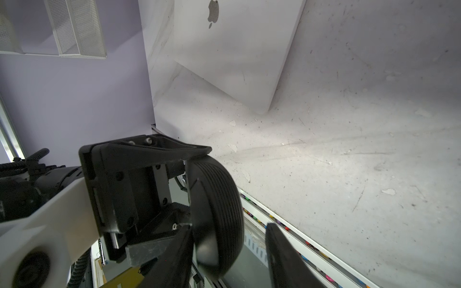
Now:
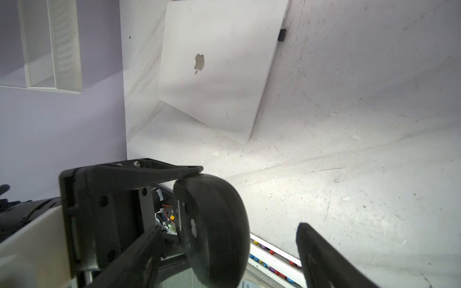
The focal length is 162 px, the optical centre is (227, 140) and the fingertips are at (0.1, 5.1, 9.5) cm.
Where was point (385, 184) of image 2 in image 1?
[456, 181]
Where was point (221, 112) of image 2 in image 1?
[237, 76]
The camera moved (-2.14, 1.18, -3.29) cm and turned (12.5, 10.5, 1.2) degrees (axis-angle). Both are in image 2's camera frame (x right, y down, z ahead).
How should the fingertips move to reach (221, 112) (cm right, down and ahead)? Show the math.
Same point in image 1: (237, 76)
Lens distortion: small, but non-square pixels can throw off triangulation
Depth by eye ~ 30.6 cm
Right of the camera ~ -1.2 cm
Down from the camera ~ -4.9 cm
Offset = (right, down, depth) - fingertips = (-1.2, -4.9, 30.6) - (0.1, 5.1, 9.5) = (-1.3, -10.0, 21.1) cm
Between the fingers? no
